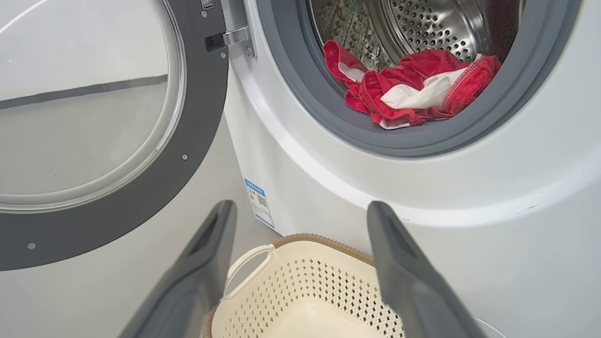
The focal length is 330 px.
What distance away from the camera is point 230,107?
52.4 cm

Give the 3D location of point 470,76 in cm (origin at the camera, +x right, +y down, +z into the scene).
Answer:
(17.0, -9.3, 32.7)

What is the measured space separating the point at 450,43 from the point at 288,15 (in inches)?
12.10

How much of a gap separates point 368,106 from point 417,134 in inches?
3.63

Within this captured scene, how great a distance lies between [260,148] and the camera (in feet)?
1.71

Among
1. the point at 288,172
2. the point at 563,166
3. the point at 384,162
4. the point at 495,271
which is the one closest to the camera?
the point at 563,166

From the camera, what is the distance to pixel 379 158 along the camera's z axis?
0.38 meters

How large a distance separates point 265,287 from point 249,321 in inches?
2.07

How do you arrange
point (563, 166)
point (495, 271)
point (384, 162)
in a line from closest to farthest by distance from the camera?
point (563, 166)
point (495, 271)
point (384, 162)

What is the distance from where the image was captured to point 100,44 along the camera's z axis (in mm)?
351

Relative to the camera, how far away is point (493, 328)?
0.36 m

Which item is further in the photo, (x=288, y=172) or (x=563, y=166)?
(x=288, y=172)

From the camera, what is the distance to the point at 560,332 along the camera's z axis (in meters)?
0.30

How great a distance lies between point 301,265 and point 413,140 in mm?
279

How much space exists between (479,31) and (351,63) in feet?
0.81

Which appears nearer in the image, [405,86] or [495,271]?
[495,271]

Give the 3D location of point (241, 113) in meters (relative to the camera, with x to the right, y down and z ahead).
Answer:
(-0.092, -0.086, 0.508)

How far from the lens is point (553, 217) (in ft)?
0.83

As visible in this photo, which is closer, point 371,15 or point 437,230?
point 437,230

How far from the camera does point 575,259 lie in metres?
0.26

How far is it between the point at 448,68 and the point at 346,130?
14.7cm

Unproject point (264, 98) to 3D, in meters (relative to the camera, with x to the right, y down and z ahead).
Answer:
(-0.052, -0.103, 0.475)

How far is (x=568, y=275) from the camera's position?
268mm
